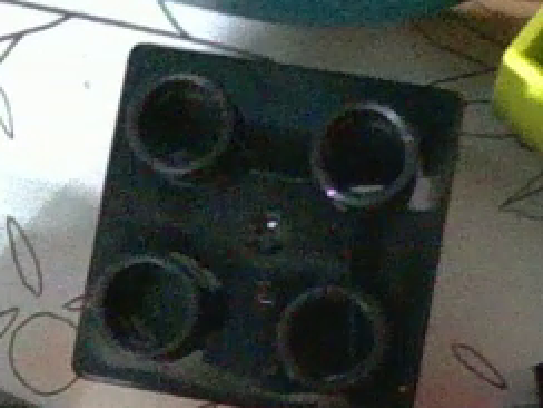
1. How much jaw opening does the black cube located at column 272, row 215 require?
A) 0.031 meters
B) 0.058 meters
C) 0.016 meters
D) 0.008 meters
A
